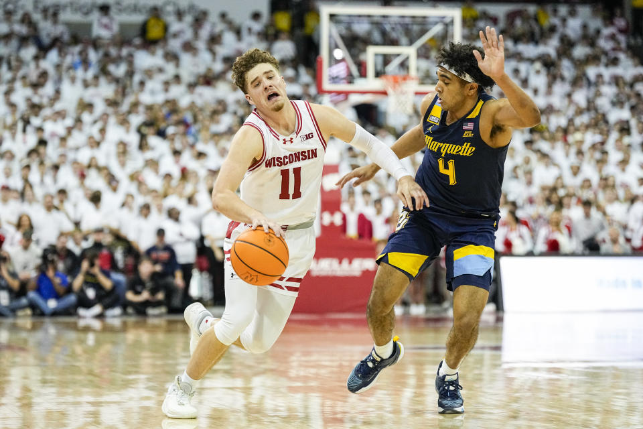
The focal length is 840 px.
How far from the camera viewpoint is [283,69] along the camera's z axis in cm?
1977

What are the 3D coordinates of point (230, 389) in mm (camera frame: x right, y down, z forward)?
(-666, 1271, 6113)

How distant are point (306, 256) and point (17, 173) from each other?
1085cm

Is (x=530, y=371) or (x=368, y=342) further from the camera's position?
(x=368, y=342)

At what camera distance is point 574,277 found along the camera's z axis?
44.3 feet

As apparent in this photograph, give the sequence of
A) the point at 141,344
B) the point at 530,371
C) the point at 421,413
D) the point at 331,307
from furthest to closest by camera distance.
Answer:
the point at 331,307
the point at 141,344
the point at 530,371
the point at 421,413

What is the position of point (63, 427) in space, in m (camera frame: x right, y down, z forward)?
(-1.44, 1.19, 4.70)

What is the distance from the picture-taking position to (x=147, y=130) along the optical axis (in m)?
16.3

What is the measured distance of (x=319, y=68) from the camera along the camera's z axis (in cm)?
1425

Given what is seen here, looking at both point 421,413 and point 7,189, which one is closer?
point 421,413

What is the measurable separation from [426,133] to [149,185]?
9.77m

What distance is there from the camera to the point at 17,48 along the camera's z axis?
19391mm

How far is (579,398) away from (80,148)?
1197cm

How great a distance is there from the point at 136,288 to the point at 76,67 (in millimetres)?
7510

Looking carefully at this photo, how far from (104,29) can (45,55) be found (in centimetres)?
206

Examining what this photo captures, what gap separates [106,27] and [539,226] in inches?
472

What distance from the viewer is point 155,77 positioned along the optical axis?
1870 centimetres

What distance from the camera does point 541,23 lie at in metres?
23.7

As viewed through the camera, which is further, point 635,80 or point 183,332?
point 635,80

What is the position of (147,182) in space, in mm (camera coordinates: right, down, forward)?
(-3053, -557, 14688)

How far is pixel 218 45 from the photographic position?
66.3 feet

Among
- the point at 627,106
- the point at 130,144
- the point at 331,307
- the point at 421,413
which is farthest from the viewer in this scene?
the point at 627,106

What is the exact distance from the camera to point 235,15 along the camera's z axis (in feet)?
74.8
